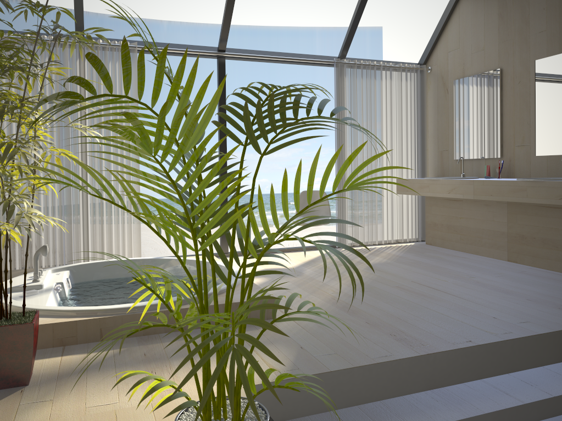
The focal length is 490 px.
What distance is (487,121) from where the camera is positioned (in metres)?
4.86

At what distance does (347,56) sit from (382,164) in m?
11.0

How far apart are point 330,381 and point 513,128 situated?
3.49 metres

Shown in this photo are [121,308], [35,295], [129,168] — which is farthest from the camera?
[35,295]

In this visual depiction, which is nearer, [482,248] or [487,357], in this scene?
[487,357]

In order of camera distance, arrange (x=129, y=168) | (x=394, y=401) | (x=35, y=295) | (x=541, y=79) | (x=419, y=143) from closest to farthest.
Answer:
1. (x=129, y=168)
2. (x=394, y=401)
3. (x=35, y=295)
4. (x=541, y=79)
5. (x=419, y=143)

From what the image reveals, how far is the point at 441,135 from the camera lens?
5.54 m

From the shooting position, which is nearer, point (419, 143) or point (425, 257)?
point (425, 257)

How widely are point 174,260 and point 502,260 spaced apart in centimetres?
304

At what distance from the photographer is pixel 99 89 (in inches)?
173

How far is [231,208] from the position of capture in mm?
15451

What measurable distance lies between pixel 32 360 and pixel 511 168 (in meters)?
4.26

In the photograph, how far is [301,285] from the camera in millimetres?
3766

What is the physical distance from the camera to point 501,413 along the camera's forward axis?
2.16 metres

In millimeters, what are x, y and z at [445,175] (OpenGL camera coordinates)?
(1874, 395, -5517)

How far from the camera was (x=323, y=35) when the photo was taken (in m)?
15.4

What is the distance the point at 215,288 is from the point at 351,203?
4218 millimetres

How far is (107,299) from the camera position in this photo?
3335 millimetres

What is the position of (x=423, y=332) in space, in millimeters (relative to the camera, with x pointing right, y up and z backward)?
(762, -651, -2649)

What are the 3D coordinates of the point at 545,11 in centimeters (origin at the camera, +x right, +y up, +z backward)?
(233, 175, -417)

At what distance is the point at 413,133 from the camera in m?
5.65

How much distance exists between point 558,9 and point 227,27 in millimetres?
2965

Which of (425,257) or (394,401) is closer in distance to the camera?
(394,401)
